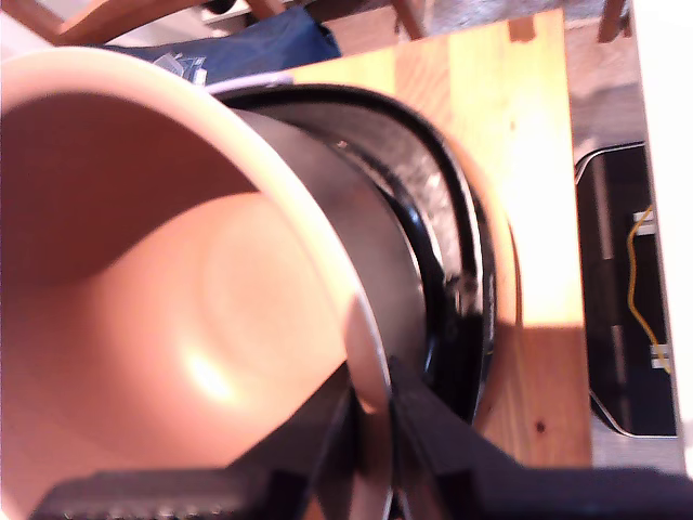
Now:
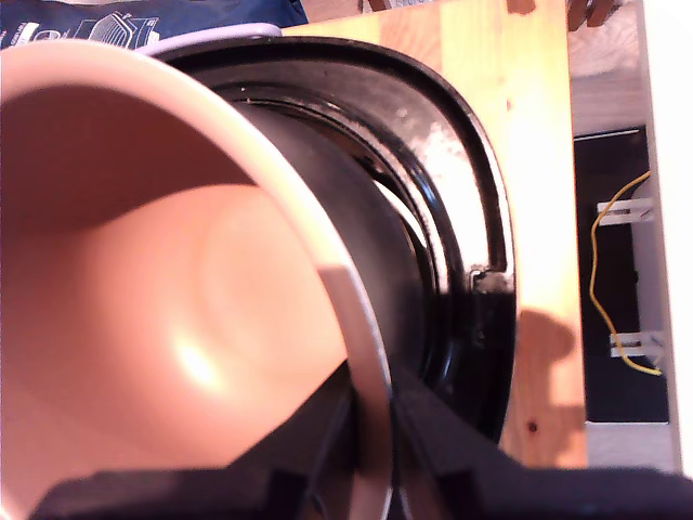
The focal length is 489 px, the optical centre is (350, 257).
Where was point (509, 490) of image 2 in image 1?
on the gripper
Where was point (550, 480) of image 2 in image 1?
on the gripper
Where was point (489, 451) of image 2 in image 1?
on the gripper
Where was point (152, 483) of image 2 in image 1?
on the gripper
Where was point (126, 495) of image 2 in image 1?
on the gripper
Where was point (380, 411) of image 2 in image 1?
moved
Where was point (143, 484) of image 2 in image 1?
on the gripper
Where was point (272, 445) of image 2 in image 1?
on the gripper
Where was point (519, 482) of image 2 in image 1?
on the gripper
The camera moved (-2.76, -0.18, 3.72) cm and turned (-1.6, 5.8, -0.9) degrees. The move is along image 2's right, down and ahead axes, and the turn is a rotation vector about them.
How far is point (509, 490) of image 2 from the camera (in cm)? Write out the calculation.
In image 1: it moves with the camera, so can't triangulate
Estimated depth ≈ 5.5 cm
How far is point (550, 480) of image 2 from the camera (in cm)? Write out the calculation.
In image 1: it moves with the camera, so can't triangulate
Estimated depth ≈ 5.5 cm
